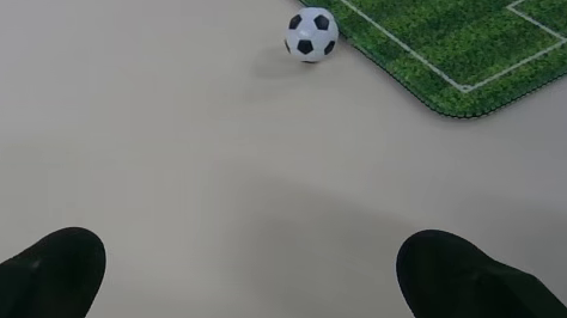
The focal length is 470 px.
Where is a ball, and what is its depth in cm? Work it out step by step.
Pixel: (312, 35)
Endpoints: (312, 7), (312, 62)
Span in pixels = 62 - 7 = 55 px
Physical span ≈ 2.6 cm
Distance = focal length · physical span / span in pixels = 470 · 2.6 / 55 = 22.2 cm
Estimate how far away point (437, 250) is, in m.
0.094
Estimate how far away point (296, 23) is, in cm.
22.3
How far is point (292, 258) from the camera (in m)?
0.156
